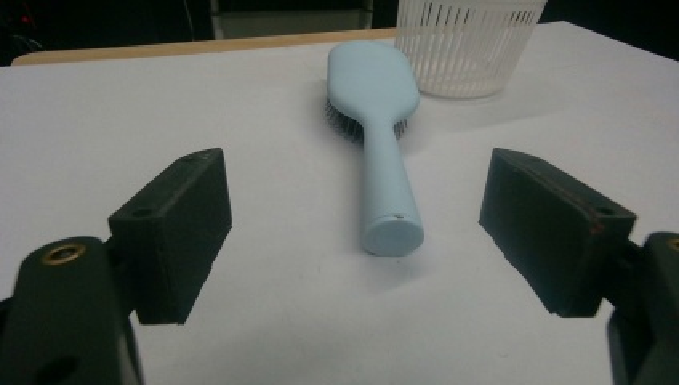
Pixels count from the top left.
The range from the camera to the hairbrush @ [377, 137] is 22 centimetres.
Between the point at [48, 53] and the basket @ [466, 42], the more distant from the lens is the point at [48, 53].
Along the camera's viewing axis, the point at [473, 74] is 32 centimetres out.
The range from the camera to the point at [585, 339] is 16 centimetres.
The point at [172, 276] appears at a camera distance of 7 centimetres.
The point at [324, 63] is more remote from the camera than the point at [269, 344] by 24 centimetres.
